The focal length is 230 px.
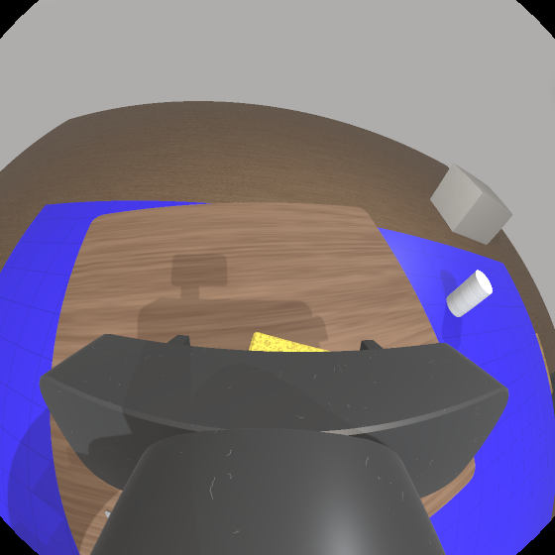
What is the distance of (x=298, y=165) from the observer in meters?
1.909

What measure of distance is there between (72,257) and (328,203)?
162.2 centimetres

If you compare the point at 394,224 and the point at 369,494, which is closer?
the point at 369,494

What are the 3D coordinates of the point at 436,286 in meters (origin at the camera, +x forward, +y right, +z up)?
(0.287, 0.241, -0.014)

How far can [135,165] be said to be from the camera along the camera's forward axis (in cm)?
155.1

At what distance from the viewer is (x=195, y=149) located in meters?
1.823

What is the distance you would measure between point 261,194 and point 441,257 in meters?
1.356

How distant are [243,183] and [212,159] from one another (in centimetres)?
49.2

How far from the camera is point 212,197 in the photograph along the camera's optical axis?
140.6 cm

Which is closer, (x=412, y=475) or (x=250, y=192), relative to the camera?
(x=412, y=475)

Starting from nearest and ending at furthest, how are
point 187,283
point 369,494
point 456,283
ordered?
1. point 369,494
2. point 187,283
3. point 456,283

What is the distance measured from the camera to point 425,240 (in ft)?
1.159

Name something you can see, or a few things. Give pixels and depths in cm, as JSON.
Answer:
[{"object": "cylinder", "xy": [469, 293], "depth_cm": 23.2}]

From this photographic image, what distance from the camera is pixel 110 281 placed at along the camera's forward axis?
0.197 metres

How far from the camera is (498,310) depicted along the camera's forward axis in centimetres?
29.3

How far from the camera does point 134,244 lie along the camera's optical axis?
0.230m

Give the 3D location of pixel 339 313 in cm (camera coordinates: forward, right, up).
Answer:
(22.7, 6.4, -3.7)

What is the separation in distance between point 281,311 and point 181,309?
0.095 metres
